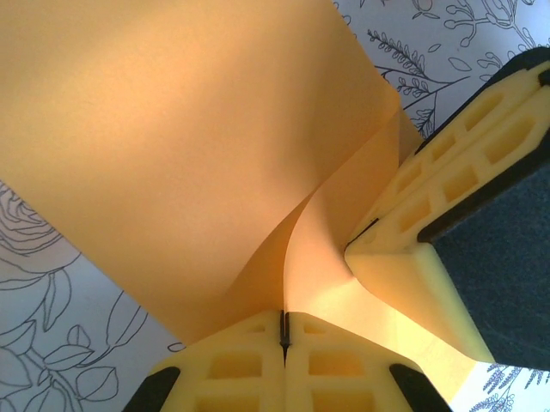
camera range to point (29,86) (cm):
7
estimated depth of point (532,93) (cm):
7
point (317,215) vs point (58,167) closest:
point (58,167)
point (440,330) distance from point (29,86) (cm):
11
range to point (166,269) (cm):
8
